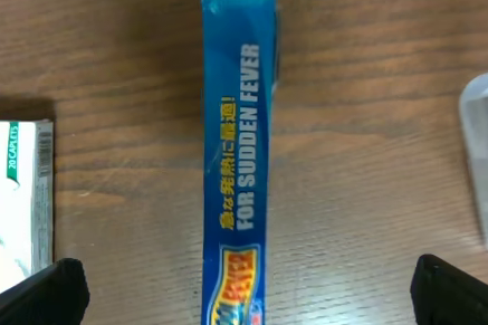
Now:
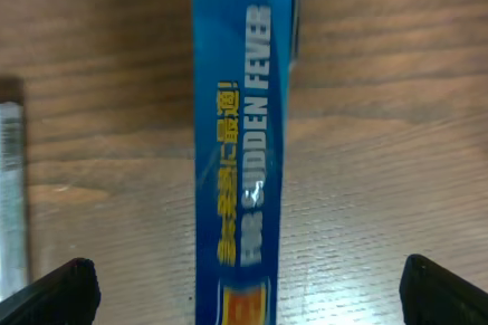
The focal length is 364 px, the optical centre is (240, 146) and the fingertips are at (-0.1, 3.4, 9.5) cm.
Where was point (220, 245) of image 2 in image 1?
[222, 214]
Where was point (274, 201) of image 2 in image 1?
[262, 184]
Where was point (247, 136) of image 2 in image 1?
[242, 135]
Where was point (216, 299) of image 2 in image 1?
[218, 260]
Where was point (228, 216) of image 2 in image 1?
[228, 194]
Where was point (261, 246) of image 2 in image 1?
[253, 217]
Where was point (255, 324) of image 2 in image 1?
[248, 279]
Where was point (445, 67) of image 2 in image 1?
[413, 90]
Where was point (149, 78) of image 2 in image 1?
[160, 99]
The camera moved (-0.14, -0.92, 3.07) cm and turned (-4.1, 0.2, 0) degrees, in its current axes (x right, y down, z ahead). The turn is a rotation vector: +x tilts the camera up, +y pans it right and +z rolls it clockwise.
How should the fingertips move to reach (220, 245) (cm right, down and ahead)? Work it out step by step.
In image 1: (222, 214)
Lens distortion: small
Corrected for the turn = (222, 214) rotated by (4.1, -0.2, 0) degrees = (221, 187)
Disparity in y = 187 − 245 = -58 px
Pixels from centre = 187 − 146 = 41 px
Depth = (focal length × move down − pixels from centre × move ahead) / disparity = (364 × (-0.92) − 41 × 3.07) / (-58) = (-334.88 − 125.87) / (-58) = -460.75 / (-58) = 7.9 cm
Right of the camera = (x − centre x) × depth / focal length = (220 − 240) × 7.9 / 364 = -0.4 cm
Down from the camera = (y − centre y) × depth / focal length = (245 − 146) × 7.9 / 364 = 2.1 cm
Offset = (right, down, depth) − fingertips = (-0.4, 2.1, 7.9) − (-0.1, 3.4, 9.5) = (-0.3, -1.3, -1.6) cm
Between the fingers? maybe
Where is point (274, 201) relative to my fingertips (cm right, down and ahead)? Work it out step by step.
In image 1: (262, 184)
Lens distortion: small
Corrected for the turn = (262, 184) rotated by (4.1, -0.2, 0) degrees = (261, 158)
Disparity in y = 158 − 201 = -43 px
Pixels from centre = 158 − 146 = 12 px
Depth = (focal length × move down − pixels from centre × move ahead) / disparity = (364 × (-0.92) − 12 × 3.07) / (-43) = (-334.88 − 36.84) / (-43) = -371.72 / (-43) = 8.6 cm
Right of the camera = (x − centre x) × depth / focal length = (274 − 240) × 8.6 / 364 = 0.8 cm
Down from the camera = (y − centre y) × depth / focal length = (201 − 146) × 8.6 / 364 = 1.3 cm
Offset = (right, down, depth) − fingertips = (0.8, 1.3, 8.6) − (-0.1, 3.4, 9.5) = (0.9, -2.1, -0.9) cm
Between the fingers? no
